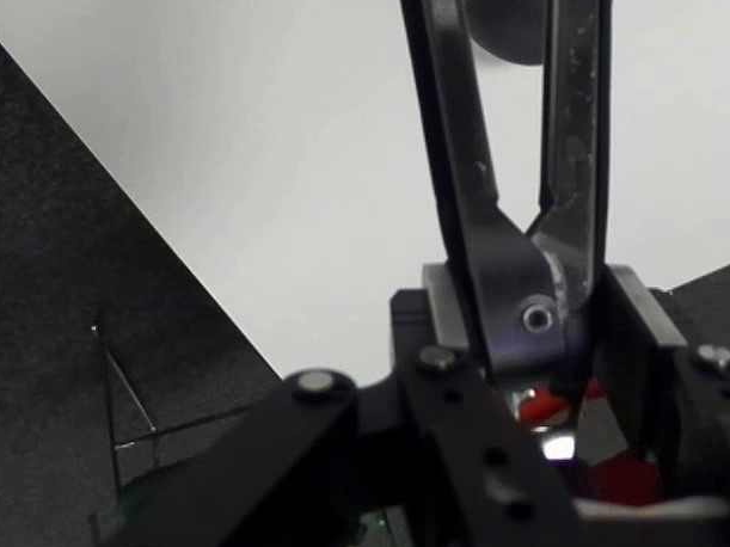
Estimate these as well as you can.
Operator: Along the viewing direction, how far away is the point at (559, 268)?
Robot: About 6 inches.
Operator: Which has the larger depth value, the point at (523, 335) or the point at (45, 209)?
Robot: The point at (45, 209).
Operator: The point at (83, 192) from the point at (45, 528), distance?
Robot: About 47 inches.
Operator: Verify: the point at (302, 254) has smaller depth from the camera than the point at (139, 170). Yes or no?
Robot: No.
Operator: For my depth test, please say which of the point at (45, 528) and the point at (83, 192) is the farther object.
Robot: The point at (45, 528).
